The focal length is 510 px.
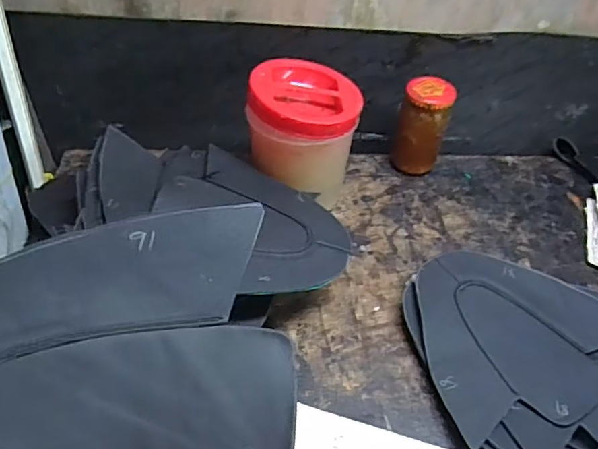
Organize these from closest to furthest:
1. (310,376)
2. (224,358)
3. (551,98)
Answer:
(224,358)
(310,376)
(551,98)

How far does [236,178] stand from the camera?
543 mm

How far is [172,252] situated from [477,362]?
1.028ft

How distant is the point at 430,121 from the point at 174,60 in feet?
1.10

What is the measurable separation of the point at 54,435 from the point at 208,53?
553mm

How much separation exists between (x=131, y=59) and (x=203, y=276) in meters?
0.50

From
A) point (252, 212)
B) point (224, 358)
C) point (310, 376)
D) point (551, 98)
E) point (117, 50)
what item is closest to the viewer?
point (224, 358)

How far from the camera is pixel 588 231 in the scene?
2.066 feet

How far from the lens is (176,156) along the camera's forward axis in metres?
0.58

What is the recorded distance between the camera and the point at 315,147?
54.0 centimetres

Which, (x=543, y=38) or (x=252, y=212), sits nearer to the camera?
(x=252, y=212)

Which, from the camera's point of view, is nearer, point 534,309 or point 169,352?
point 169,352

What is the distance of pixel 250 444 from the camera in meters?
0.24

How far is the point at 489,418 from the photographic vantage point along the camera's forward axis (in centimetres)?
41.8

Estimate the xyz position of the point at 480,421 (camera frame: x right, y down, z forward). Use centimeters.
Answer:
(15.2, 16.6, 41.6)

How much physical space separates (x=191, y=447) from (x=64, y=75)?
0.60 meters

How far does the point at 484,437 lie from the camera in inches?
15.98

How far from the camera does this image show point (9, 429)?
0.23 meters

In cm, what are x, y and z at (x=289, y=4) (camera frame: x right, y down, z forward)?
(-1.1, -26.3, 64.9)

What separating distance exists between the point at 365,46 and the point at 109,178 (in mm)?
358

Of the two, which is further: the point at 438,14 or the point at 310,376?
the point at 438,14

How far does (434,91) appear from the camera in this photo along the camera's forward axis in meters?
0.64

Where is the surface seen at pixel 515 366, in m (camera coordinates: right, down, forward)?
(0.196, 0.129, 0.453)
